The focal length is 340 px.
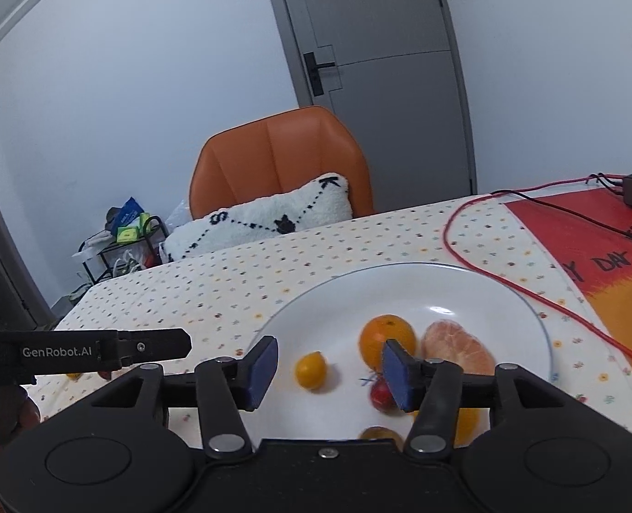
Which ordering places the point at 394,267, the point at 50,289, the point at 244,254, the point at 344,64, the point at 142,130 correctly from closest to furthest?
the point at 394,267 < the point at 244,254 < the point at 344,64 < the point at 142,130 < the point at 50,289

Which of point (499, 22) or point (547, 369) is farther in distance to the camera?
point (499, 22)

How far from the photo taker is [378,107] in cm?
164.6

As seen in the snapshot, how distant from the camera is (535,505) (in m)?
0.033

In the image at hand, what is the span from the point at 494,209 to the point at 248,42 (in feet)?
5.353

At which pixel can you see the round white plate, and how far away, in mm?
[492, 294], 231 mm

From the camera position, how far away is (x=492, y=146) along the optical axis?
144.5 cm

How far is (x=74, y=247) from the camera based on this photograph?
2.126 m

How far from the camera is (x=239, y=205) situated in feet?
2.738

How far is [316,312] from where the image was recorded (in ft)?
0.924

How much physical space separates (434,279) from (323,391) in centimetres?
12.7

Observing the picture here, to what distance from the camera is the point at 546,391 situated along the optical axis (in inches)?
2.63

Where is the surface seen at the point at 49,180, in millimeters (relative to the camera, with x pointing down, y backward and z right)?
(-554, -1875, -1930)

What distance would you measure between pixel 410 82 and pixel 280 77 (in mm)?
674

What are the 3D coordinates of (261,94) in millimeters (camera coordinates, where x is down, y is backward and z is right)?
(-854, -1650, -290)

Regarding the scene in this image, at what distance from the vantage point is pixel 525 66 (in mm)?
913

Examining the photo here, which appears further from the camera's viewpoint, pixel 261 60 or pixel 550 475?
pixel 261 60

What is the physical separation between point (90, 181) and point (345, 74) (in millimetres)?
1730
